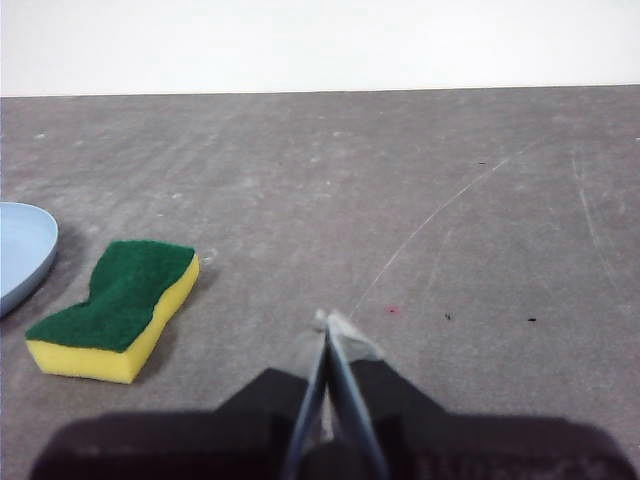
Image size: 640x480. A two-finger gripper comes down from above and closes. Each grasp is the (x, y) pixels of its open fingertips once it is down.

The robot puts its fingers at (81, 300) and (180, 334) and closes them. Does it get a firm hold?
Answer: Yes

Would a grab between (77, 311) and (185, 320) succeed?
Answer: Yes

